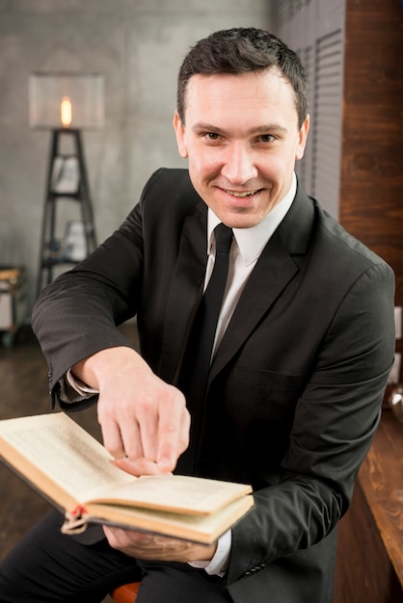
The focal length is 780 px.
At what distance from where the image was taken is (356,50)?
7.55 feet

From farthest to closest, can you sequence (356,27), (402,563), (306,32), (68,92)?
(68,92), (306,32), (356,27), (402,563)

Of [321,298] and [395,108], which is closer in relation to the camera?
[321,298]

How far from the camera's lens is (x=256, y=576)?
53.4 inches

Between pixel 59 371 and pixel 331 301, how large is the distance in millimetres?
483

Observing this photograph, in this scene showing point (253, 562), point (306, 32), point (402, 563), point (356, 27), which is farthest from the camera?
point (306, 32)

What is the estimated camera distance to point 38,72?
5.53 metres

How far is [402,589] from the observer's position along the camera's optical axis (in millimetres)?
1503

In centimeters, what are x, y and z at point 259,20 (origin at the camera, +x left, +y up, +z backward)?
(-41, 199, -553)

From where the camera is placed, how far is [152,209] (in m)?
1.70

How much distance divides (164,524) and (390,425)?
5.13 feet

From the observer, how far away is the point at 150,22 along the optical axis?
18.1 ft

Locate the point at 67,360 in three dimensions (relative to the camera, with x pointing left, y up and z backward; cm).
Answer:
(23, -10, -131)

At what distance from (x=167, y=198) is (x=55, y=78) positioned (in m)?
3.85

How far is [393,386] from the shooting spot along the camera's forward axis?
8.13ft

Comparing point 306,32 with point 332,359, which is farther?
point 306,32

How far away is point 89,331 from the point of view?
4.39 feet

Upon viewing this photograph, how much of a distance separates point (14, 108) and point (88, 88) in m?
0.66

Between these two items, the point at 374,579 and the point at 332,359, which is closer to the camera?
the point at 332,359

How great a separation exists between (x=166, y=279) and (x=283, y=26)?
330 centimetres

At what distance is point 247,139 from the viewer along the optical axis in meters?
1.29

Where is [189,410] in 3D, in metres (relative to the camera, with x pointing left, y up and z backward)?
(0.02, -0.21, -1.48)

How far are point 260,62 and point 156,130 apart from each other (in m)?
4.49
